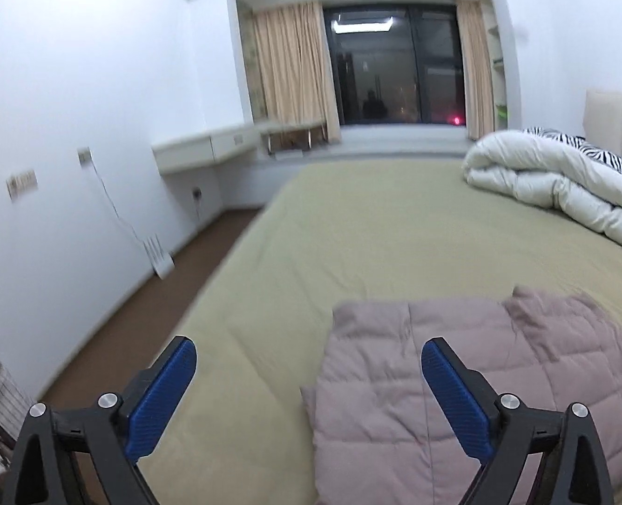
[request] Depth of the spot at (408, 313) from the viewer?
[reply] Roughly 0.37 m
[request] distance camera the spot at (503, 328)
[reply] Roughly 0.30 m
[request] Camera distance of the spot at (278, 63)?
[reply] Roughly 2.64 m
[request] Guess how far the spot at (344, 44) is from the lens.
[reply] Roughly 2.64 m
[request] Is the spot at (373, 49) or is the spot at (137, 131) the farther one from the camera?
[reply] The spot at (373, 49)
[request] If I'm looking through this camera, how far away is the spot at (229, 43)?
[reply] Roughly 2.06 m
